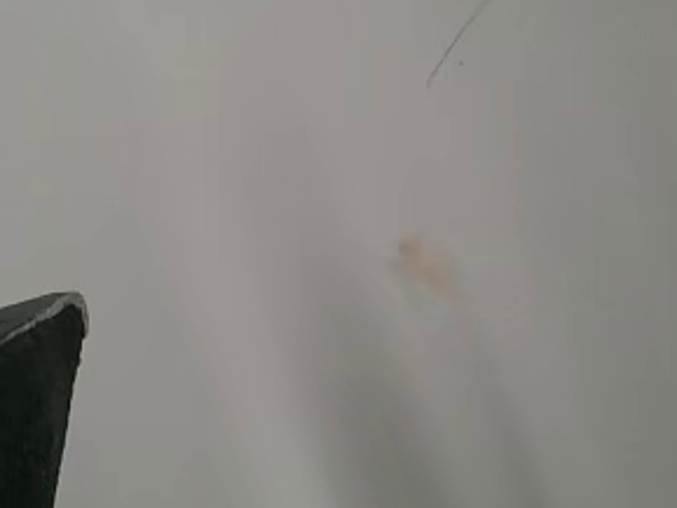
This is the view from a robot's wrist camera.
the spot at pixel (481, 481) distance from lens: 164 mm
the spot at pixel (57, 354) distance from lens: 94 mm
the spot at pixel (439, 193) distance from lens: 176 mm
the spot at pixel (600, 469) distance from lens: 158 mm
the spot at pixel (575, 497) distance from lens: 159 mm
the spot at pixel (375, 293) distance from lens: 175 mm
